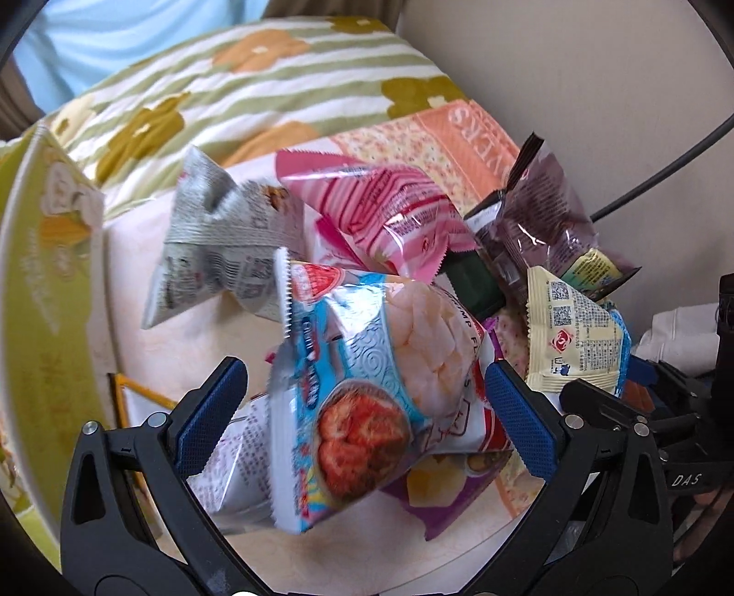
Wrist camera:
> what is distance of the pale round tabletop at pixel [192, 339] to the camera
175 mm
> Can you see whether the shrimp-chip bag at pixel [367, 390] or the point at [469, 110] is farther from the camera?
The point at [469, 110]
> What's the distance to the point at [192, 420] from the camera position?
63 mm
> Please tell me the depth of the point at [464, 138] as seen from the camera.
281 mm
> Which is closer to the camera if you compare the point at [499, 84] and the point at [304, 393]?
The point at [304, 393]
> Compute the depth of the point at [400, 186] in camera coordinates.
154 mm
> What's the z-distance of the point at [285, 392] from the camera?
92 mm
